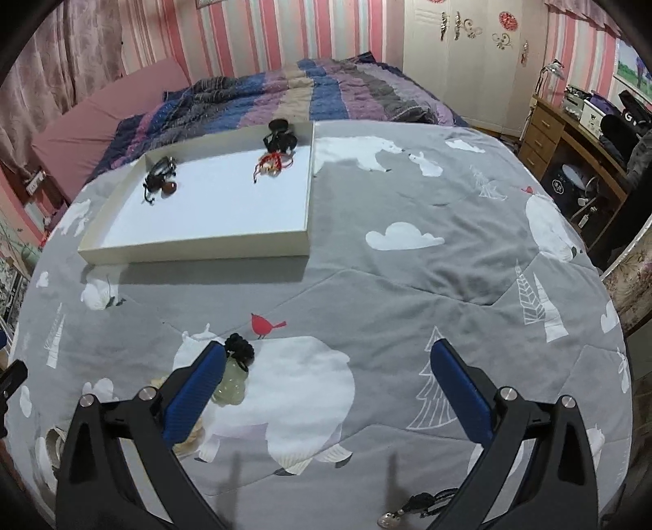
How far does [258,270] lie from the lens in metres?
0.227

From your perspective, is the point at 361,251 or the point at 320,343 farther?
the point at 361,251

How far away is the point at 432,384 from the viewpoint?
0.532 feet

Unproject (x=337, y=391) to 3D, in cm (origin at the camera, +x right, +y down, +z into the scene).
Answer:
(0.7, 8.9, 16.5)

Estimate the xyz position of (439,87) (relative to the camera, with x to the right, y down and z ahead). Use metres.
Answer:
(1.033, -1.649, 1.681)

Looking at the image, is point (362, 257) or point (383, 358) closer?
point (383, 358)

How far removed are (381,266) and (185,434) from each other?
199 mm

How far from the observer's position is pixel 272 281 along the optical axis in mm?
220

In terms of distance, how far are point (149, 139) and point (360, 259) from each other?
1.520m

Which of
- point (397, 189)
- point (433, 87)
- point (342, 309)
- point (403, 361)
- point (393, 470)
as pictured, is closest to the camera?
point (393, 470)

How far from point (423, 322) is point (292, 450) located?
0.142m

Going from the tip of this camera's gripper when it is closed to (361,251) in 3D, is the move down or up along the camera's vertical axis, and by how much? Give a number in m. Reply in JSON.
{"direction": "up", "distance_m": 0.052}

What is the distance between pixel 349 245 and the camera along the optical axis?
0.240 meters

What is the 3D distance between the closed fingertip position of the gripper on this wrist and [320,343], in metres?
0.062

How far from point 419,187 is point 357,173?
80mm

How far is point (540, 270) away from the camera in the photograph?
213 millimetres

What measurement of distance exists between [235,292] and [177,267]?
0.265 feet

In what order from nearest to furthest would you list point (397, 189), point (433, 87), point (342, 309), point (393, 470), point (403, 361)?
point (393, 470) < point (403, 361) < point (342, 309) < point (397, 189) < point (433, 87)

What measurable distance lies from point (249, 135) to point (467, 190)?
33.4 centimetres

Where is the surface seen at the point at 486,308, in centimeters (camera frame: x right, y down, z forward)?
(14.6, 3.7, 19.4)

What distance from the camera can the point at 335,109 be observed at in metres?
0.939

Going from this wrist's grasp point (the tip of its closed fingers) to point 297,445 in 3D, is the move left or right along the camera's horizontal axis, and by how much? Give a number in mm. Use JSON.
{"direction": "left", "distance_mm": 21}

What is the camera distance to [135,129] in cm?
106.6

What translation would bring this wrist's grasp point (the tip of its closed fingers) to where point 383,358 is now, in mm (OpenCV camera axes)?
(42, 32, 49)

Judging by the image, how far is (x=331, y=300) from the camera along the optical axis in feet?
0.681

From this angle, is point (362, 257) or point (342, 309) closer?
point (342, 309)

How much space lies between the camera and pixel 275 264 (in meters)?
0.230
